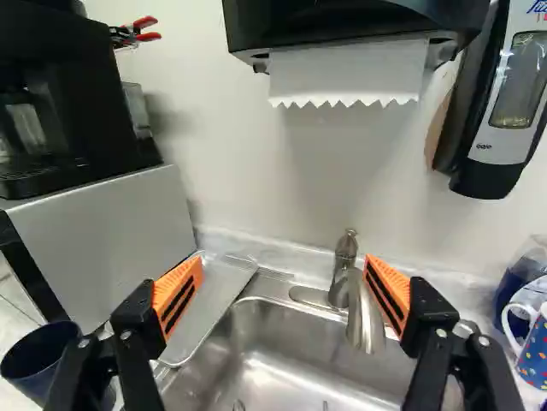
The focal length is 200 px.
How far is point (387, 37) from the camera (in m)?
0.203
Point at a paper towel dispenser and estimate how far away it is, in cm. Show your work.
Position in the image: (350, 25)
Opposite edges: (227, 36), (475, 36)
Apparent span = 475 - 227 = 248 px
Real span: about 26.7 cm
Distance = focal length * real span / apparent span = 200 * 26.7 / 248 = 21.5 cm
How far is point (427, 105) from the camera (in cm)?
37.0
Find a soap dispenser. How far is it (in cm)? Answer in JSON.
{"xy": [504, 102], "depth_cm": 26.6}
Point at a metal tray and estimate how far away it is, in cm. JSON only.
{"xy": [209, 312], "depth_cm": 46.9}
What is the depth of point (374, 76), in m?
0.232
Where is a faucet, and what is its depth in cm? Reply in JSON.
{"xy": [363, 318], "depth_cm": 25.6}
